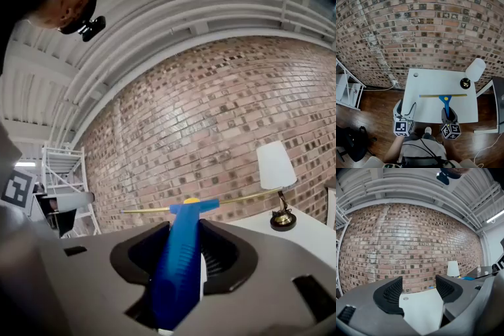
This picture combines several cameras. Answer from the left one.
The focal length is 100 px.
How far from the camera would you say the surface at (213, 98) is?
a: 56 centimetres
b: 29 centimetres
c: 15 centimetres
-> a
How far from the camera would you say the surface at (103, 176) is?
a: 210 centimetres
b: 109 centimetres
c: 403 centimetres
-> b
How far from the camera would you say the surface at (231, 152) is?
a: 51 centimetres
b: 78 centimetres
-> a
